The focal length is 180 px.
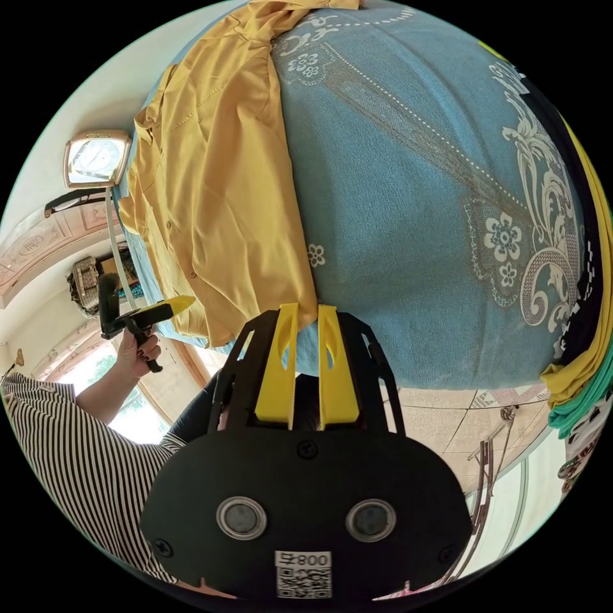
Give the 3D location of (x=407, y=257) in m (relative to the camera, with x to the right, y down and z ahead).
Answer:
(0.077, -0.043, 0.121)

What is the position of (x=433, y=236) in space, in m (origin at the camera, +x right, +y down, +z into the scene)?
(0.093, -0.056, 0.105)

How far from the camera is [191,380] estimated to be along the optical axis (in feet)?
9.287

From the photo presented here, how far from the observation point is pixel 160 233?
29.9cm

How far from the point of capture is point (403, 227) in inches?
4.46

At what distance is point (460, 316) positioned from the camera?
0.114 m

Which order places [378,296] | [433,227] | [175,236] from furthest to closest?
[175,236], [378,296], [433,227]

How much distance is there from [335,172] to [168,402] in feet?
12.831

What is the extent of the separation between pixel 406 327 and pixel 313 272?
9.8 cm

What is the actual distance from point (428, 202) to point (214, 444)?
0.581 feet

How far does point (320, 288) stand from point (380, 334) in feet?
0.236

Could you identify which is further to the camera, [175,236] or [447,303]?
[175,236]

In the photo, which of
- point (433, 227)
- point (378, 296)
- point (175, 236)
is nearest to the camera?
point (433, 227)

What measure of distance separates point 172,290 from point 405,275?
1.564ft

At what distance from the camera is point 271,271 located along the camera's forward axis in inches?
6.86

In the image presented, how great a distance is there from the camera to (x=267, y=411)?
0.199 feet

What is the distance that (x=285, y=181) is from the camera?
129 millimetres

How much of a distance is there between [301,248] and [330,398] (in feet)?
0.410

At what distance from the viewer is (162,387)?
7.897 ft

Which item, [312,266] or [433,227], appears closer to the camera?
[433,227]

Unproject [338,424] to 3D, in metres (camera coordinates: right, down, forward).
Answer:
(0.012, 0.042, 0.059)

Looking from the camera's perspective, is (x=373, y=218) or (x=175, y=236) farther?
(x=175, y=236)

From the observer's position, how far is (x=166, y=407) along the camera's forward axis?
94.95 inches
